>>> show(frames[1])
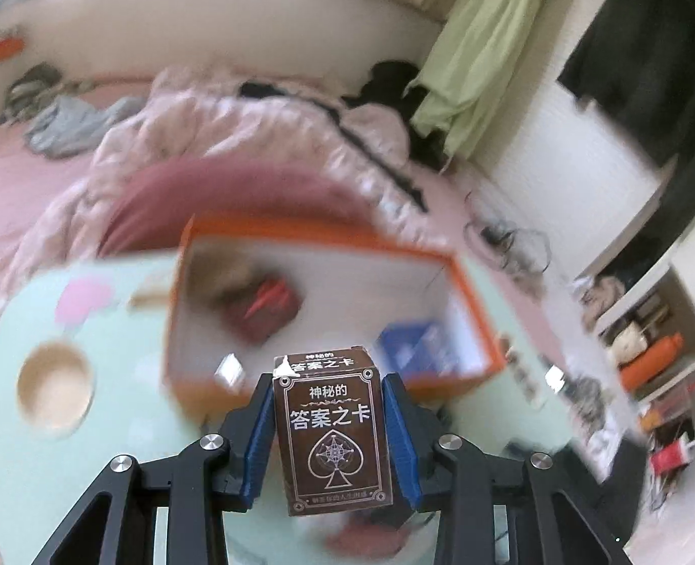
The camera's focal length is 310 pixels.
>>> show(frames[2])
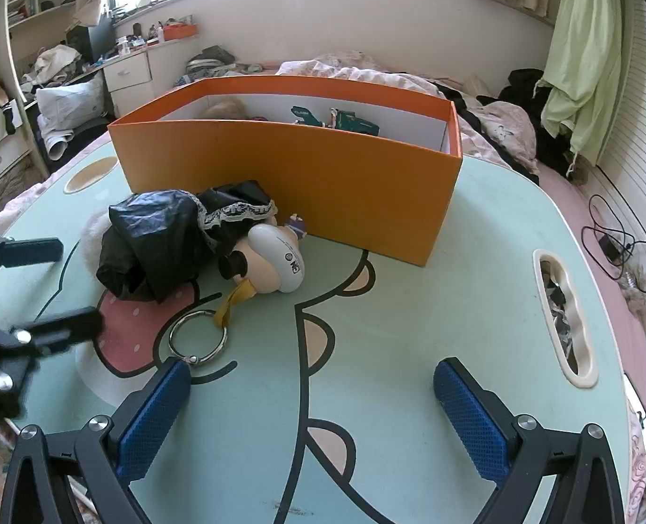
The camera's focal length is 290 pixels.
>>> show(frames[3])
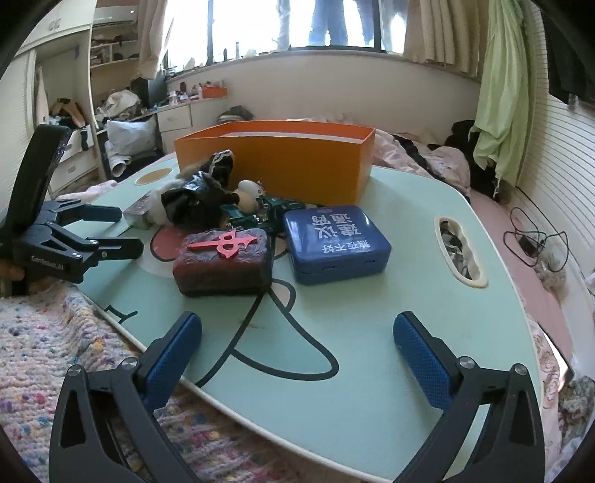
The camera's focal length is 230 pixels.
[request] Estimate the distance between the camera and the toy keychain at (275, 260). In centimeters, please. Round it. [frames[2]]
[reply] ~12 cm
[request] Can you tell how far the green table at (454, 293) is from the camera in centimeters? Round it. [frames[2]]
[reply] ~14 cm
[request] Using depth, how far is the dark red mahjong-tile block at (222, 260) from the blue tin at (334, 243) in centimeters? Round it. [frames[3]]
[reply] ~6 cm
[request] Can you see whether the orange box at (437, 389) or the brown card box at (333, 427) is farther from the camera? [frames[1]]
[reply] the orange box
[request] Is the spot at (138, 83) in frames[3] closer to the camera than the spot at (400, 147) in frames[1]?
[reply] no
